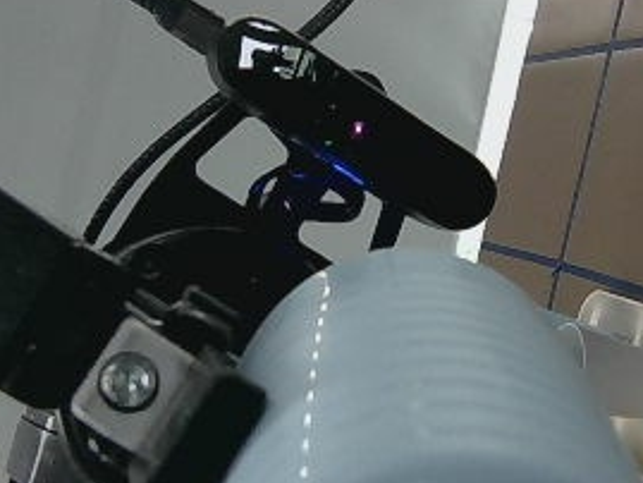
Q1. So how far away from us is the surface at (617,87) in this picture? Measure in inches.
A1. 44.4 in

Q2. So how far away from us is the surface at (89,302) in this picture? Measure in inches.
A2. 7.2 in

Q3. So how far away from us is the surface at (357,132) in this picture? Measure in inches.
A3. 11.6 in

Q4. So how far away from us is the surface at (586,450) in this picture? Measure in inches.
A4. 4.8 in

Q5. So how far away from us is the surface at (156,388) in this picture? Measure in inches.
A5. 6.6 in

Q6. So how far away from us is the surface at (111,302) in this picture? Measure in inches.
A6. 7.2 in

